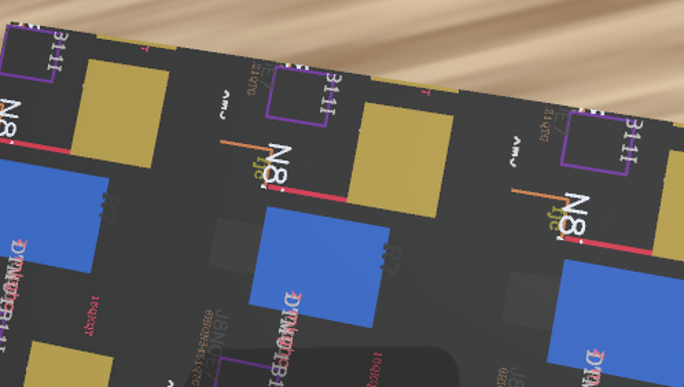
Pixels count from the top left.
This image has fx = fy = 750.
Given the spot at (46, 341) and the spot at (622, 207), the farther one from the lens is the spot at (46, 341).
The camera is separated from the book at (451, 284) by 140 millimetres.
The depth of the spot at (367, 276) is 144 millimetres.
